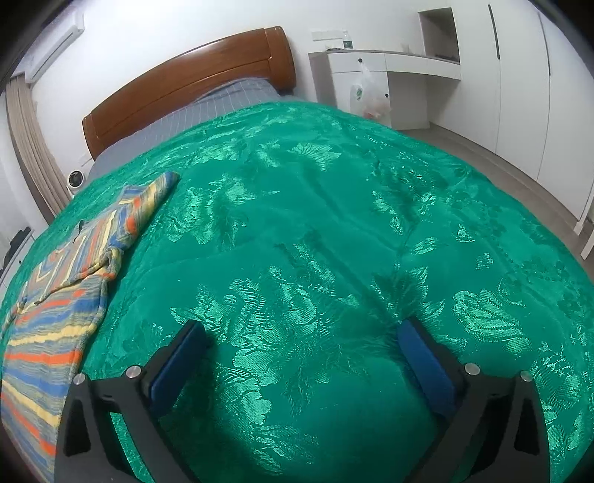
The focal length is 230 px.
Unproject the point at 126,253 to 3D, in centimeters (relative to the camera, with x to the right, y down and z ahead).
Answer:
(-17.0, 0.1, 17.6)

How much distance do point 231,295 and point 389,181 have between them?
0.453ft

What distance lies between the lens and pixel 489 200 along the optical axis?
0.393 feet

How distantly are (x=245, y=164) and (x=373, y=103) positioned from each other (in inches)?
53.39

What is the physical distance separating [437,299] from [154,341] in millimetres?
152

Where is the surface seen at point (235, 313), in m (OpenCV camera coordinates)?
(-0.034, 0.032, 0.115)

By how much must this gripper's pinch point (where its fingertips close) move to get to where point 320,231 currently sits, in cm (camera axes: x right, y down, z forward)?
(1.2, -5.0, 1.2)

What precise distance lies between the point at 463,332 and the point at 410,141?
23.3 centimetres

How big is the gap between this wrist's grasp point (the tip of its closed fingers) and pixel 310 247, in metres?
0.040

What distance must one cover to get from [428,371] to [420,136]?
2.249 metres

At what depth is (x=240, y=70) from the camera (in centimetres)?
116.2

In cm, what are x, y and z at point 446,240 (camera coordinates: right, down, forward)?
(8.1, -0.6, 10.8)

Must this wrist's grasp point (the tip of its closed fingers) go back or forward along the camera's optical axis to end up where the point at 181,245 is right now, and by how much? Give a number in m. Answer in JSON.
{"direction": "forward", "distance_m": 0.033}

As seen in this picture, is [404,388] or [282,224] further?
[282,224]

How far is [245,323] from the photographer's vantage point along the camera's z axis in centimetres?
11.0

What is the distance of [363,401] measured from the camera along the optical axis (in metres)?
0.075

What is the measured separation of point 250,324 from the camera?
0.110 metres

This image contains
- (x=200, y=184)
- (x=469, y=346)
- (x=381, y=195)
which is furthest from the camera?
(x=200, y=184)

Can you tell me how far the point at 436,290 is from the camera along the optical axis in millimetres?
96

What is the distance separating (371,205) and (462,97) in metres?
2.086

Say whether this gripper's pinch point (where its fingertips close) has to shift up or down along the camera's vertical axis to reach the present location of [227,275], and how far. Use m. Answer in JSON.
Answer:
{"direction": "up", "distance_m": 0.022}

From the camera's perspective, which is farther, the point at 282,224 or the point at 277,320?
the point at 282,224

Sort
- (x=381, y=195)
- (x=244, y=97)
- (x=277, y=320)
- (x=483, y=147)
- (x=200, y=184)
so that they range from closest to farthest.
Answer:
(x=277, y=320), (x=381, y=195), (x=200, y=184), (x=244, y=97), (x=483, y=147)

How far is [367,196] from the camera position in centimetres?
15.5

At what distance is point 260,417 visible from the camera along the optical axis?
77 millimetres

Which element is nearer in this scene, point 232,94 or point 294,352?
point 294,352

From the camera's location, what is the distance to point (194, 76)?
3.665 feet
